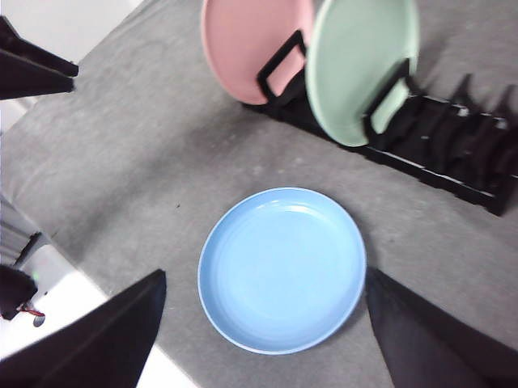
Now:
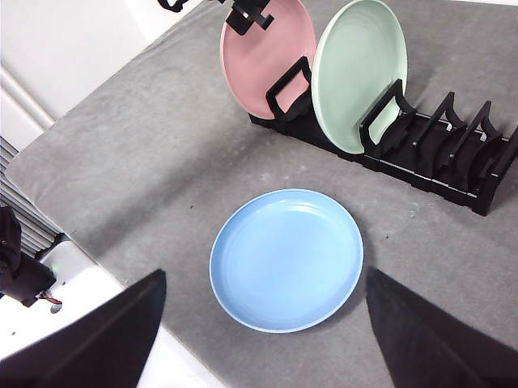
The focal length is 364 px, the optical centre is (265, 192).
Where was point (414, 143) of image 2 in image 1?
[425, 137]
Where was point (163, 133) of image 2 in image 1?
[145, 120]
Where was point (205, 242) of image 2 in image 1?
[193, 246]
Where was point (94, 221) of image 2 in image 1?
[75, 222]
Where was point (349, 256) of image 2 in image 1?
[350, 265]
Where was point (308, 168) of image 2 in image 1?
[305, 160]
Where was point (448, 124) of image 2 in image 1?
[461, 109]
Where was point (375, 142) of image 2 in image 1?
[379, 131]
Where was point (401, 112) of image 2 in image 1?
[408, 95]
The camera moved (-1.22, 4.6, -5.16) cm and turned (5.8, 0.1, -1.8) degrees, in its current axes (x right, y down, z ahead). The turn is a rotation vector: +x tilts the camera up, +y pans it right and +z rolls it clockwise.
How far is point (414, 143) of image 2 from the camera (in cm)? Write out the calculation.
In image 1: (425, 137)
Lens distortion: small
With the camera's turn undone = (425, 137) rotated by (-5.8, -0.1, 1.8) degrees = (424, 179)
Shift in y = 179 - 143 = 36 px
Pixels from centre = 179 - 192 = -13 px
Depth = (focal length * move down - pixels from centre * move ahead) / shift = (364 * 4.6 - (-13) * (-5.16)) / 36 = (1674.4 - 67.08) / 36 = 1607.32 / 36 = 44.6 cm
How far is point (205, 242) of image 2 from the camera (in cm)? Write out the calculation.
In image 1: (193, 246)
Lens distortion: small
With the camera's turn undone = (193, 246) rotated by (-5.8, -0.1, 1.8) degrees = (189, 282)
Shift in y = 282 - 242 = 40 px
Pixels from centre = 282 - 192 = 90 px
Depth = (focal length * move down - pixels from centre * move ahead) / shift = (364 * 4.6 - 90 * (-5.16)) / 40 = (1674.4 - (-464.4)) / 40 = 2138.8 / 40 = 53.5 cm
